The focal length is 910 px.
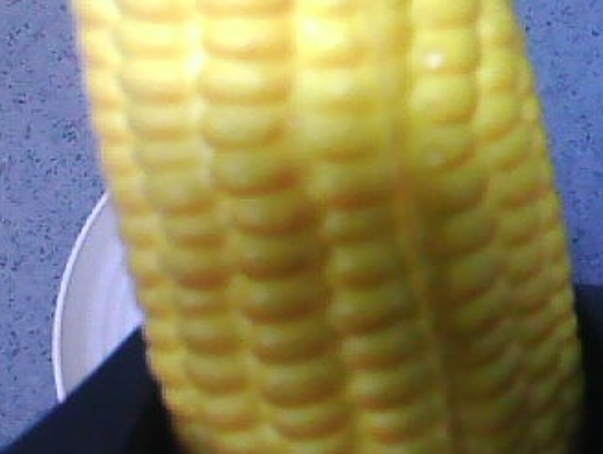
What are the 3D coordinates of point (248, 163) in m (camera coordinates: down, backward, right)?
(-0.005, -0.079, -0.005)

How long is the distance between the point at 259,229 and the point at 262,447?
2.2 centimetres

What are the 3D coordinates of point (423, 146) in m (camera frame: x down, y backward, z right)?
(-0.007, -0.081, 0.011)

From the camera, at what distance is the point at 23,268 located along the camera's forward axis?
1.422 feet

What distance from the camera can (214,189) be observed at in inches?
3.18

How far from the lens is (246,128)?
78mm

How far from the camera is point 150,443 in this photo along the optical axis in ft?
0.299

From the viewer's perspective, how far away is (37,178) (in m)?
0.447

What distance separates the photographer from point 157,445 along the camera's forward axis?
0.093 metres

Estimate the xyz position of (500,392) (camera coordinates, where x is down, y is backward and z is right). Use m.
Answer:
(0.016, -0.091, 0.020)

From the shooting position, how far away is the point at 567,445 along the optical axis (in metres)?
0.100

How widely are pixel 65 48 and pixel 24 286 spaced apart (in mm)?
122

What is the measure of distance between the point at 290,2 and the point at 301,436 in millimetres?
41

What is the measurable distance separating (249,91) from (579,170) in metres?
0.349

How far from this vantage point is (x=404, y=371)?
0.285 feet

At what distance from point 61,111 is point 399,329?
0.397 meters

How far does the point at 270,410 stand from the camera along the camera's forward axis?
89 mm

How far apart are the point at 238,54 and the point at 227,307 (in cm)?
2.4
